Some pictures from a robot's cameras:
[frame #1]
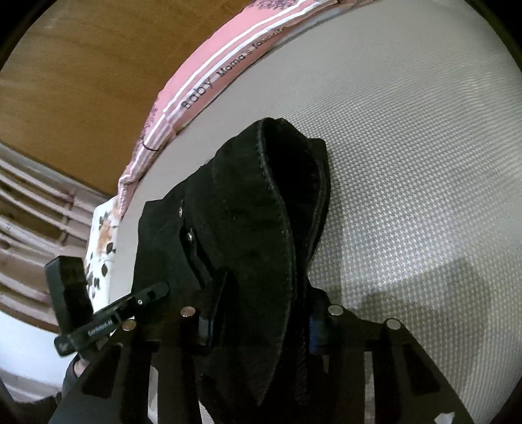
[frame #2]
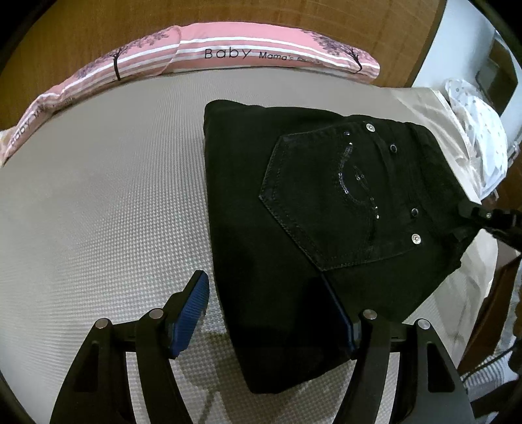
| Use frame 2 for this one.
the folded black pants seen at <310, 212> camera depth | 13.0 cm |
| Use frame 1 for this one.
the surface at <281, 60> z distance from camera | 24.6 cm |
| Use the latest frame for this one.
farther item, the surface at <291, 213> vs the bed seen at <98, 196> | the bed seen at <98, 196> |
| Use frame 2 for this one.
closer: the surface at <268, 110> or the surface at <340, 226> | the surface at <340, 226> |
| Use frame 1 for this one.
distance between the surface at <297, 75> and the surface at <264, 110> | 6.7 cm |
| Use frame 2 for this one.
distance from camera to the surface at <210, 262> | 14.4 cm |
